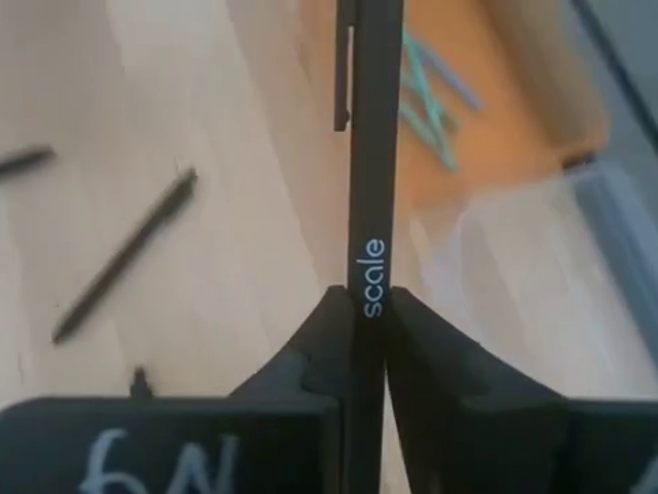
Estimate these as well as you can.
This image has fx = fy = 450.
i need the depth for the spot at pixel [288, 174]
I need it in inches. 13.8 in
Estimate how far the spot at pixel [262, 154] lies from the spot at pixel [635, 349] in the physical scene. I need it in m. 0.343 m
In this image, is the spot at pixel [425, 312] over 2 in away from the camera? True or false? True
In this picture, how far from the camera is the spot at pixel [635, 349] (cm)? 36.7 cm
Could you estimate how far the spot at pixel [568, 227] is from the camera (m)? 0.390 m
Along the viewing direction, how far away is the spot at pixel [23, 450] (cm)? 3.7 cm
